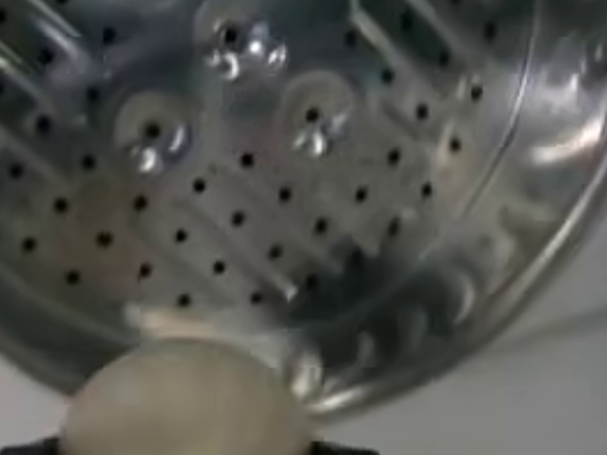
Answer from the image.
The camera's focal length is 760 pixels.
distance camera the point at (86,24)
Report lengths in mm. 310 millimetres
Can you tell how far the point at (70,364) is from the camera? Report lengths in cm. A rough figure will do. 27 centimetres
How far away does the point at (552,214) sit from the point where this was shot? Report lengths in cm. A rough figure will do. 32 centimetres
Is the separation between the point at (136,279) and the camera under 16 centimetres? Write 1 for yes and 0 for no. 0
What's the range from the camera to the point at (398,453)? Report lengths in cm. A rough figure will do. 60 centimetres
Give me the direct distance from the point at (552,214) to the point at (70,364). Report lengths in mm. 196 millimetres
